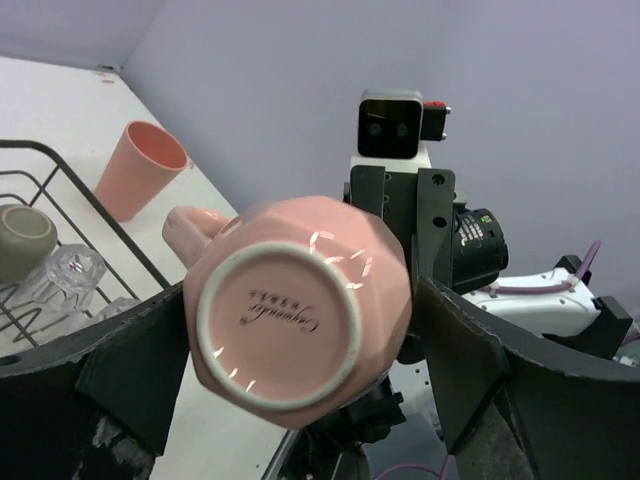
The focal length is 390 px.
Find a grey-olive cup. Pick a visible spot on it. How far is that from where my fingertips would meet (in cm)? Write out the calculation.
Where the fingertips would meet: at (304, 307), depth ≈ 14.8 cm
Grey-olive cup: at (22, 235), depth ≈ 35.6 cm
Ahead = object depth − fingertip depth = 35.6 − 14.8 = 20.8 cm
Right of the fingertips ≈ -27.3 cm
Down from the fingertips ≈ -3.2 cm
Straight-line distance = √(ahead² + right² + down²) = √(20.8² + (-27.3)² + (-3.2)²) = 34.5 cm
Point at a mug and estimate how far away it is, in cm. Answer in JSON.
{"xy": [300, 310], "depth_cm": 12.0}
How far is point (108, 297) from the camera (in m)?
0.472
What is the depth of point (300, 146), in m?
0.765
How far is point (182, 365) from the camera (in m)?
0.136
